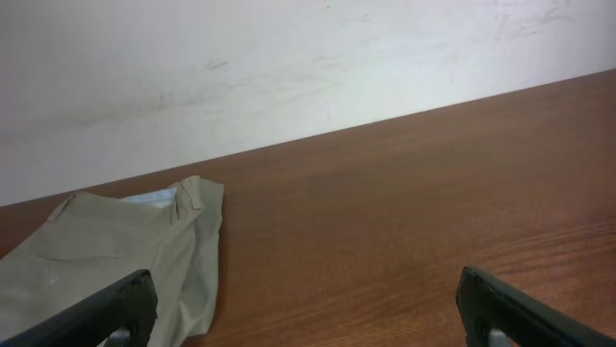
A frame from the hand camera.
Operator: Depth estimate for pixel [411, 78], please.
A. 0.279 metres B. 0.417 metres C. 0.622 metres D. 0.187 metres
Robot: C
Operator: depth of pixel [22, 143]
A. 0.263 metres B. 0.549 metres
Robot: B
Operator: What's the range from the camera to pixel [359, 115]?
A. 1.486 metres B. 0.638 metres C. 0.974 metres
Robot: B
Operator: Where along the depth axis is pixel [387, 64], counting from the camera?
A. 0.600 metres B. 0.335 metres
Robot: A
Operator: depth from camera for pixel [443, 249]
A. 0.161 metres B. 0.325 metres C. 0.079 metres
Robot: B
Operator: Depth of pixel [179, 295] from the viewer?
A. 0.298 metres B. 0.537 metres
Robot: A
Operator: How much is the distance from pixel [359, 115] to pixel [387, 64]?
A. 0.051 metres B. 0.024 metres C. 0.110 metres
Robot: C
